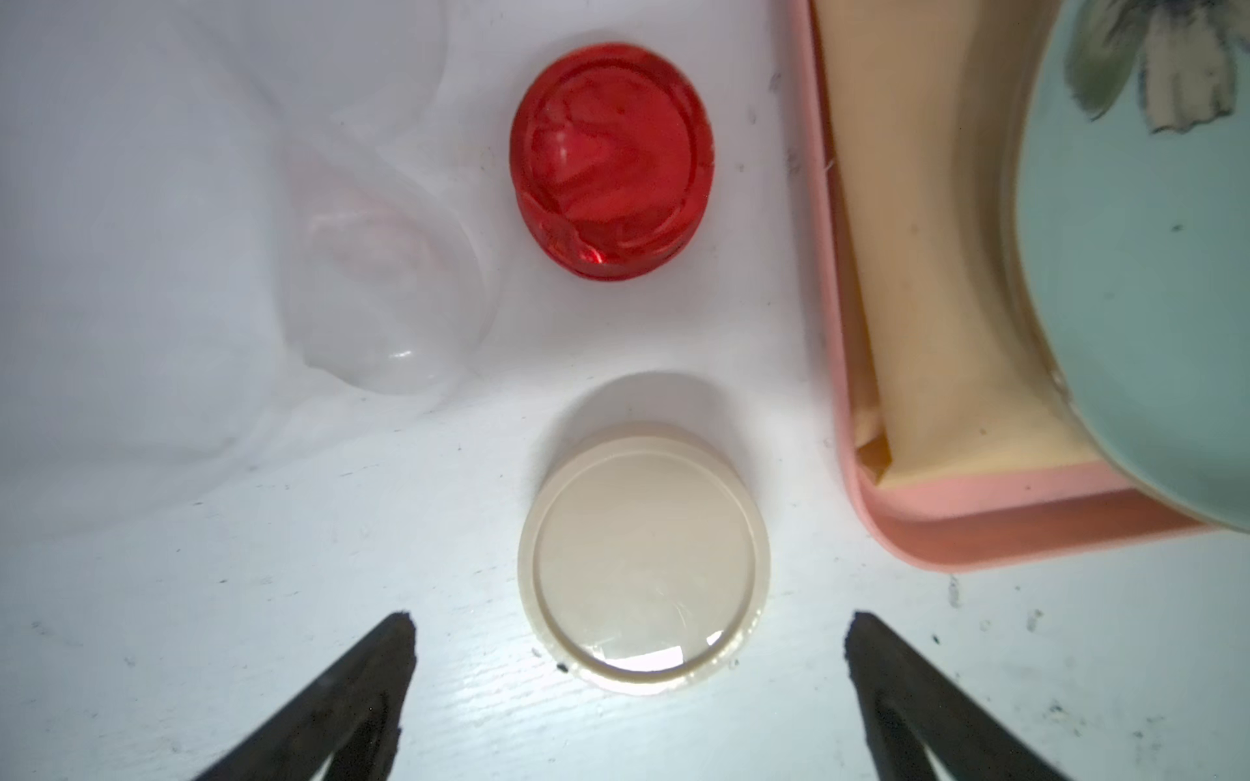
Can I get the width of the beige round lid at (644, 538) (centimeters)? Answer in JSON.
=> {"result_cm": 7.9}
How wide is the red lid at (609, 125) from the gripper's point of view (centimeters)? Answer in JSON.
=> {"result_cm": 6.1}
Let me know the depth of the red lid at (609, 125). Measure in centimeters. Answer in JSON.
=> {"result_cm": 13.1}
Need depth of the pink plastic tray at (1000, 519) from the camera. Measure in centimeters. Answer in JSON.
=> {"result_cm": 15.1}
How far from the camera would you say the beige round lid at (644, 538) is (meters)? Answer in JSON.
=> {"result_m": 0.143}
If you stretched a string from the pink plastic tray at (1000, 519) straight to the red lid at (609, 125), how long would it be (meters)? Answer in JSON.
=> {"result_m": 0.178}
